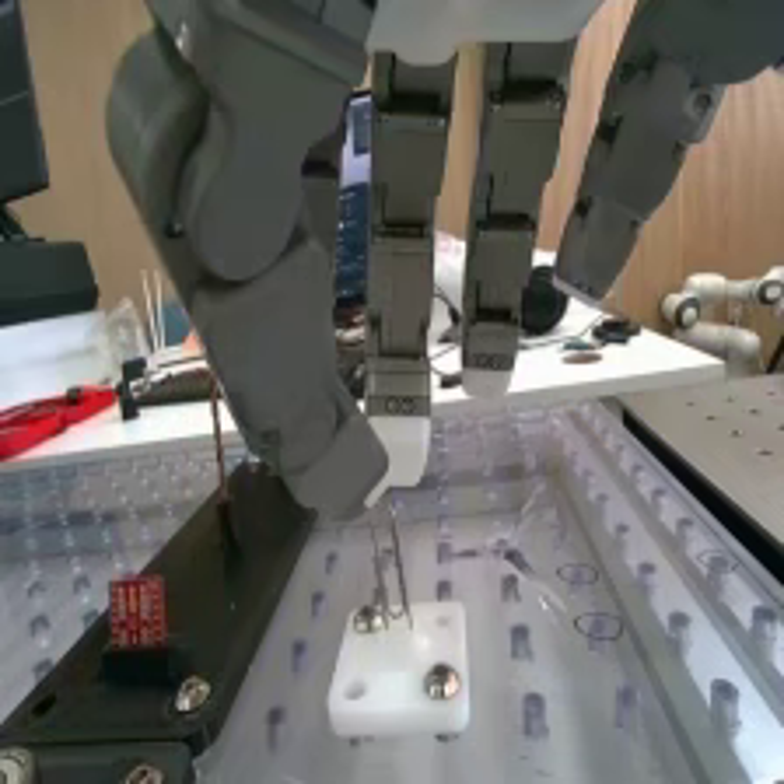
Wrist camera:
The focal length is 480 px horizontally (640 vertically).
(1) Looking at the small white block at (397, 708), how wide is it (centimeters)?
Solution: 3.9 cm.
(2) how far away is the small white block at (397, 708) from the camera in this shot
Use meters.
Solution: 0.131 m.
